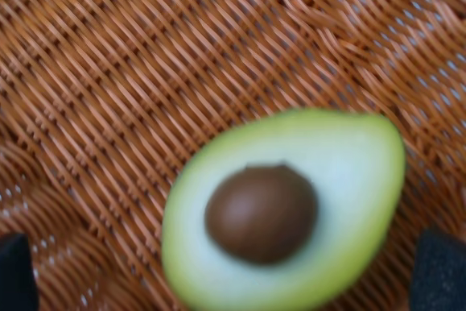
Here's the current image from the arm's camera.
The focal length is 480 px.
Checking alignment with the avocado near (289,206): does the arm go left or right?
Easy: right.
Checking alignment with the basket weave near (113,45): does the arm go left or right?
Easy: left.
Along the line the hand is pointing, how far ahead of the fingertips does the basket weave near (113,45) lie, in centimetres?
Around 11.2 centimetres forward.
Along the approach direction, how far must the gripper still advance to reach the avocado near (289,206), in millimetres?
31 millimetres ahead.
